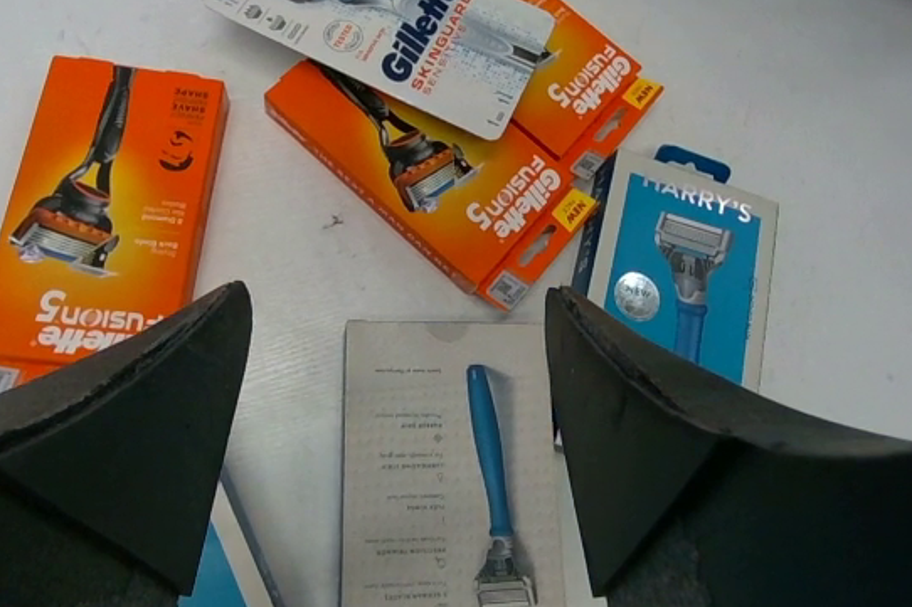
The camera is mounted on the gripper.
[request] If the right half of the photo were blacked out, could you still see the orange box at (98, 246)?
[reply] yes
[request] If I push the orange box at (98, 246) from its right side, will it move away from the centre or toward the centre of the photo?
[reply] away from the centre
